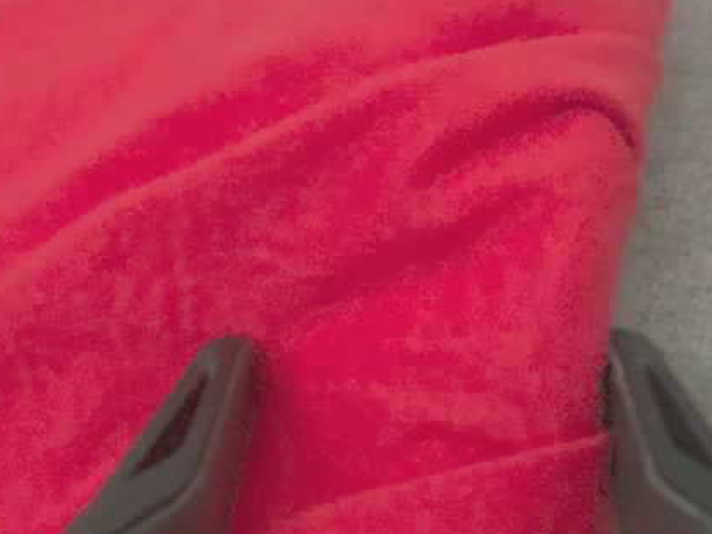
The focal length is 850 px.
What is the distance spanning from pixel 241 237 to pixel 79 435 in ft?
0.10

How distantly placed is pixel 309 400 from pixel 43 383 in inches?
1.36

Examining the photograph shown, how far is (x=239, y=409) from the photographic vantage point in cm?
9.7

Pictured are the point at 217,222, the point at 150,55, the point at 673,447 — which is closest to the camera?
the point at 673,447

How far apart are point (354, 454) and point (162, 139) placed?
0.05m

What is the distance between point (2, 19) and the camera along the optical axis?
15.0 centimetres

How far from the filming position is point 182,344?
0.11 meters

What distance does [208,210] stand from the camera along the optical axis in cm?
10.5

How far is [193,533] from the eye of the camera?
0.09 metres

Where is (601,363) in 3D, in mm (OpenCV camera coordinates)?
(28, 11, 95)

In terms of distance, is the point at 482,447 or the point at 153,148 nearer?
the point at 482,447

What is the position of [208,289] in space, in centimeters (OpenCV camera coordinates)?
(-1.8, 0.3, 10.6)

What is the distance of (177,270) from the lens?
4.18 inches

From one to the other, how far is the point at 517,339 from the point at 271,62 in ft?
0.15

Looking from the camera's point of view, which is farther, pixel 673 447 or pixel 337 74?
pixel 337 74

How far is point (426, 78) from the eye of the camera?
9.8cm

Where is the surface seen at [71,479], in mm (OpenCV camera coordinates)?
(-34, 26, 104)

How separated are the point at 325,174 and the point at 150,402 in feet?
0.12

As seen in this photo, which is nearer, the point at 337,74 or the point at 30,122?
the point at 337,74

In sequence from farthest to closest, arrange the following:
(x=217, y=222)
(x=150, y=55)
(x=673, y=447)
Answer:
(x=150, y=55), (x=217, y=222), (x=673, y=447)

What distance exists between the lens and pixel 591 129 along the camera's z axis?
3.76 inches

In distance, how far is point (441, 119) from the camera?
3.82 inches
